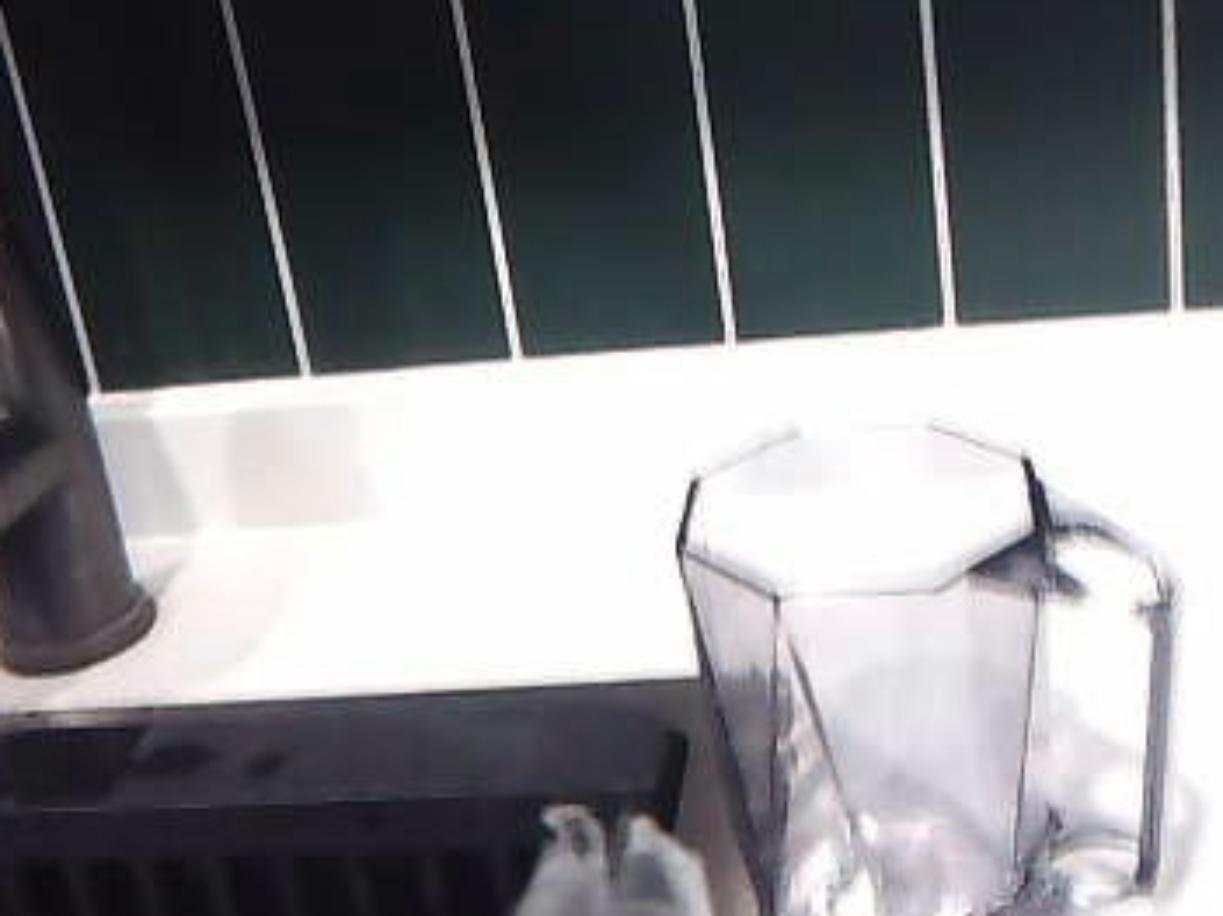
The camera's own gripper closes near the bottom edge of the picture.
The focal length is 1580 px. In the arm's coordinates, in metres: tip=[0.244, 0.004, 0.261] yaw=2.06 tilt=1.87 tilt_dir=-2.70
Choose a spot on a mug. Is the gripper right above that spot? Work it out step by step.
Mug: at (893, 691)
Going straight down, the gripper lands: below the picture
Gap right in the picture ≈ 0.022 m
Gap up in the picture ≈ 0.201 m
Picture right, in the arm's axes = (cos(yaw), sin(yaw)) = (cos(2.06), sin(2.06)) = (-0.470, 0.883)
Picture up, in the arm's axes = (-sin(yaw), cos(yaw)) = (-0.883, -0.470)
Move = gap right × picture right + gap up × picture up = 0.022 × (-0.470, 0.883) + 0.201 × (-0.883, -0.470) = (-0.188, -0.075) m
Target = tip + move = (0.244, 0.004) + (-0.188, -0.075) = (0.056, -0.071) m
Distance to move = √((-0.188)² + (-0.075)²) = 0.202 m
Lined up (within 0.02 m)? 0.202 ≥ 0.02, so no
